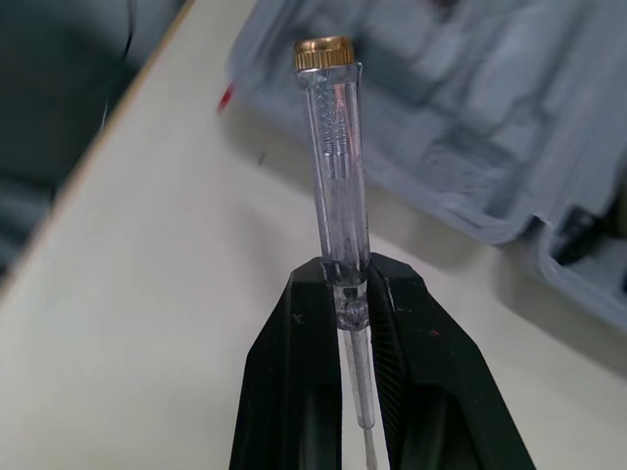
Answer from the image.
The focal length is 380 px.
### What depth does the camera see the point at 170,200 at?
14.2 cm

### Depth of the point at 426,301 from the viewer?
7.2 cm

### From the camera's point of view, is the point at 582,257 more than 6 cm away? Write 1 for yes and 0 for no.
1

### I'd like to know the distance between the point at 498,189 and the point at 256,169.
8.9 cm

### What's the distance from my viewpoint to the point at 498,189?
14.0 cm

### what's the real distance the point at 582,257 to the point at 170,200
15.7 cm

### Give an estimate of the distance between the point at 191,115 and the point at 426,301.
11.1 cm

